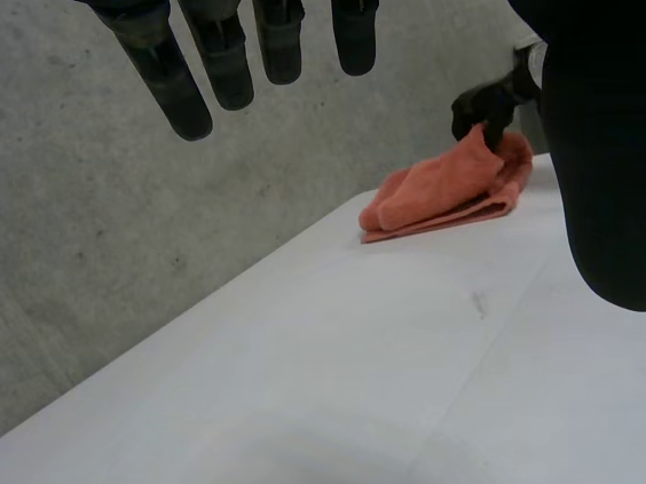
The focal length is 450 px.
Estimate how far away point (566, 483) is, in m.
0.215
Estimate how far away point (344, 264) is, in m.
0.616
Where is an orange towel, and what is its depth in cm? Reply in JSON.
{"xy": [466, 185], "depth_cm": 55.9}
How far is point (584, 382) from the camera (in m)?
0.268
